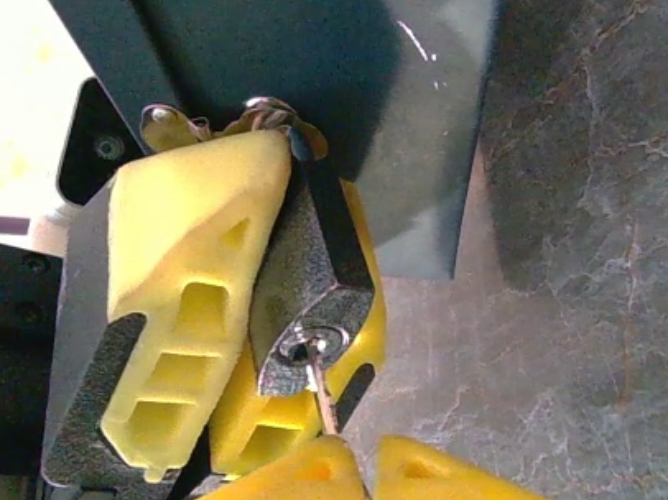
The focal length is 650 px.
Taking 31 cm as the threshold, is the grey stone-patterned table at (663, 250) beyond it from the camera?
no

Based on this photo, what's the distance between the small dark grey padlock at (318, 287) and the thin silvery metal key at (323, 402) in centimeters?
2.0

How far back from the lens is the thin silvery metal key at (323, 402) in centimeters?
10.6

